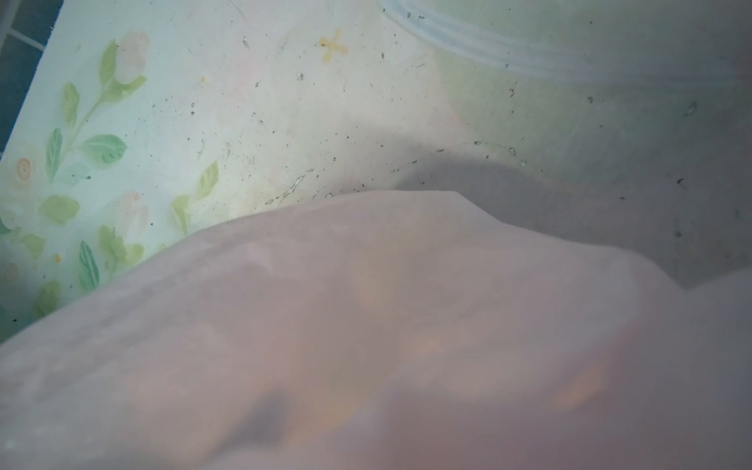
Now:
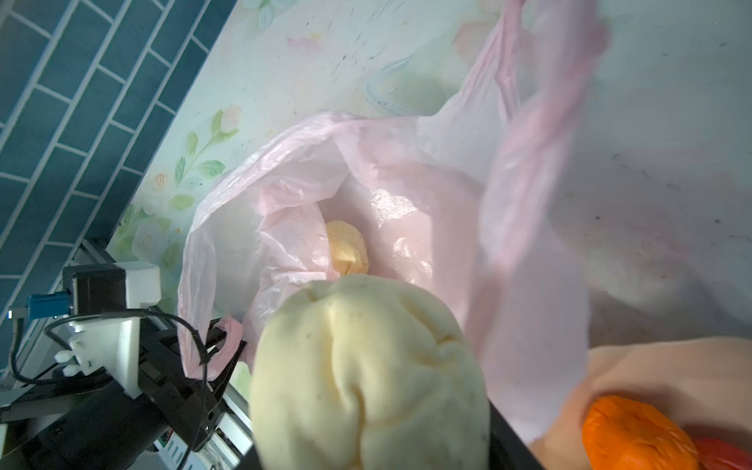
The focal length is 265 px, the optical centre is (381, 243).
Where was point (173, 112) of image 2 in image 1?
[40, 46]
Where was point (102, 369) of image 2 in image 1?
moved
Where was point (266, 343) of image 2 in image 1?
moved
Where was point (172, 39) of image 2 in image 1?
out of view
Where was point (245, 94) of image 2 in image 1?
[154, 10]
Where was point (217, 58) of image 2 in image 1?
out of view
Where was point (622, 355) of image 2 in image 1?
out of view
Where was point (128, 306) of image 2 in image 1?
moved
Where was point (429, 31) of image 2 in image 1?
out of view
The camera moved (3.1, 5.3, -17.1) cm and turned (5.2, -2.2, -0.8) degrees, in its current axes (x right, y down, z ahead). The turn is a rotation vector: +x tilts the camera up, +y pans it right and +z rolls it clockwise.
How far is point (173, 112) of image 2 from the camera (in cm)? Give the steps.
In image 1: (40, 46)
Lens distortion: small, but non-square pixels can throw off triangulation
Depth ≈ 48.8 cm
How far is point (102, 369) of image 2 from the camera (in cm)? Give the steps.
In image 1: it moved, so can't triangulate
Depth ≈ 19.3 cm
